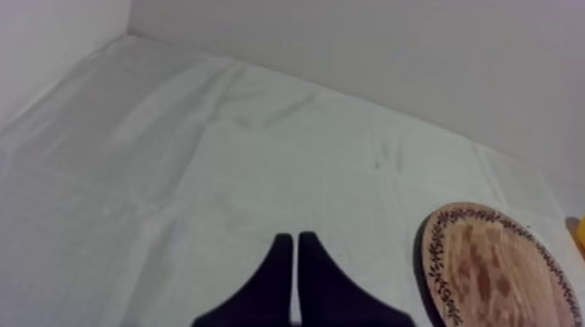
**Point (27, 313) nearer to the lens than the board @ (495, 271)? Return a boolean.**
true

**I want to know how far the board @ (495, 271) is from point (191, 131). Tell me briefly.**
approx 16.9 inches

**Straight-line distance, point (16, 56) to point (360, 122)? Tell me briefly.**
Roughly 21.8 inches.

